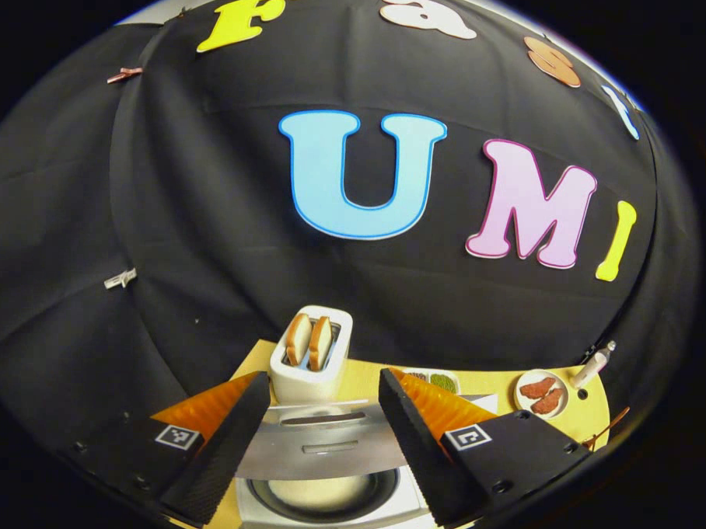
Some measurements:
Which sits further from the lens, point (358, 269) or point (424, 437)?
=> point (358, 269)
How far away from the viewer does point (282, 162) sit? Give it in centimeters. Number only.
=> 46.4
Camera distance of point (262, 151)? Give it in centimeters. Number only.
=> 45.4
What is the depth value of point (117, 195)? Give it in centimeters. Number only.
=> 41.2
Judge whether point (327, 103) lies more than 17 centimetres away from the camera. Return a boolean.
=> true
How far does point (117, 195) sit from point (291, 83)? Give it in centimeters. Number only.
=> 55.2
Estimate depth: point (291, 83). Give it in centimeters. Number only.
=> 37.9
